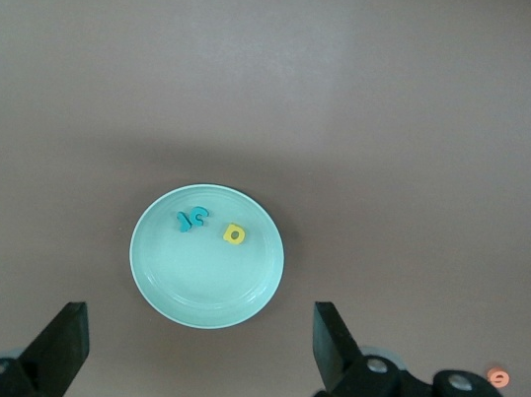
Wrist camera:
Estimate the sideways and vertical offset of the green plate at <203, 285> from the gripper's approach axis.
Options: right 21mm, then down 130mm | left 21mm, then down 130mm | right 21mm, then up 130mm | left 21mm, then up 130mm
left 21mm, then down 130mm

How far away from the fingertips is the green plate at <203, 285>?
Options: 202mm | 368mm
368mm

